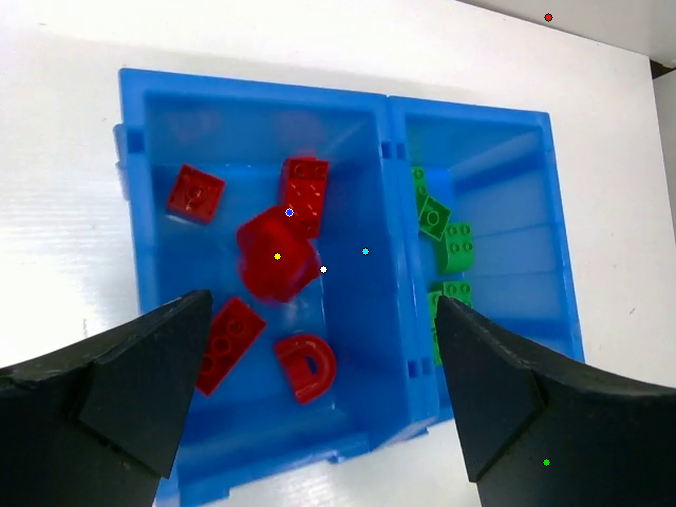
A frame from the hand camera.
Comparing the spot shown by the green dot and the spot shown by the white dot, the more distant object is the spot shown by the white dot.
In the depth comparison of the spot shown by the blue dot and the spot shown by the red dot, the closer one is the spot shown by the blue dot.
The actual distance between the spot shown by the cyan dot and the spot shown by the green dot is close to 21.1 cm.
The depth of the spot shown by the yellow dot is 27.2 cm.
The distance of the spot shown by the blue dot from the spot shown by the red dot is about 42.6 cm.
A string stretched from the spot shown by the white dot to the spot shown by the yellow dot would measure 7.2 cm.
